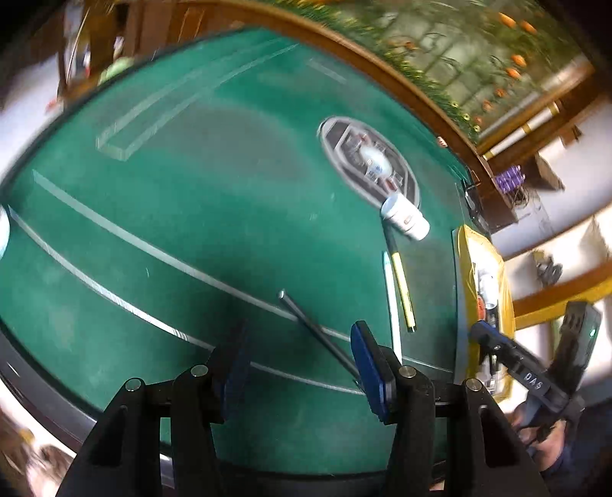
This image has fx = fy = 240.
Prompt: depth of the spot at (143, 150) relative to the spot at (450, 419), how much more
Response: 110 millimeters

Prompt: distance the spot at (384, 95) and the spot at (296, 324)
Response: 658 millimeters

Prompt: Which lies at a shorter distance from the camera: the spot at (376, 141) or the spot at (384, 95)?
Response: The spot at (376, 141)

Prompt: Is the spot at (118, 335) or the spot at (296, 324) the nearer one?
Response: The spot at (118, 335)

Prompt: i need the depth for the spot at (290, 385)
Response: 162 millimeters

